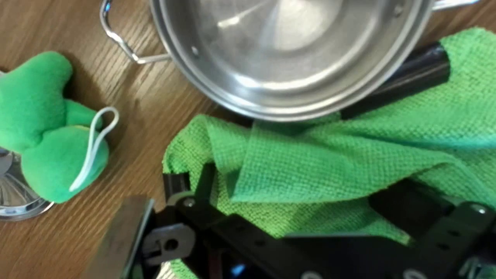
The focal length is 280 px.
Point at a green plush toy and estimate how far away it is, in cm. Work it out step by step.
Location: (45, 121)
Opposite edges: (16, 69), (80, 191)
Size in pixels = √((80 − 16)² + (191 − 69)²) = 138 px
Actual size ≈ 6.4 cm
Distance = focal length × actual size ÷ size in pixels = 280 × 6.4 ÷ 138 = 13.0 cm
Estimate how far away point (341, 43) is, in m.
0.131
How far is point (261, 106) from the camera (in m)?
0.132
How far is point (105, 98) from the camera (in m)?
0.156
